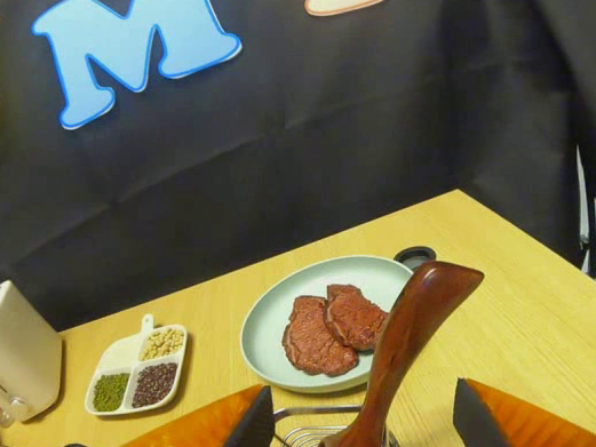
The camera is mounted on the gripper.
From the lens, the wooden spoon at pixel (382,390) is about 0.14 metres away.
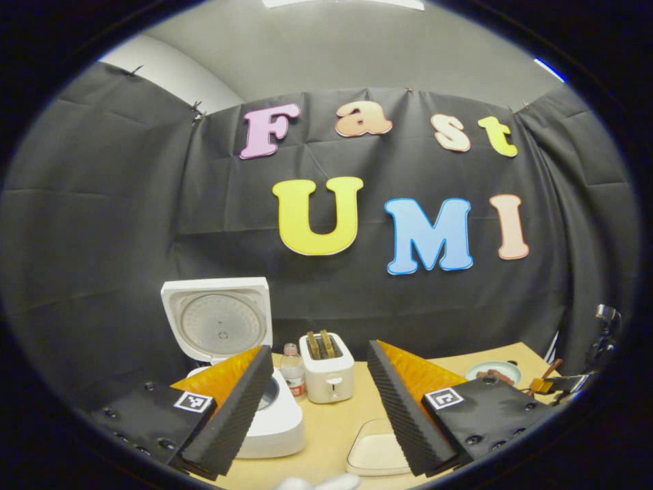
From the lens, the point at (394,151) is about 0.81 metres away.
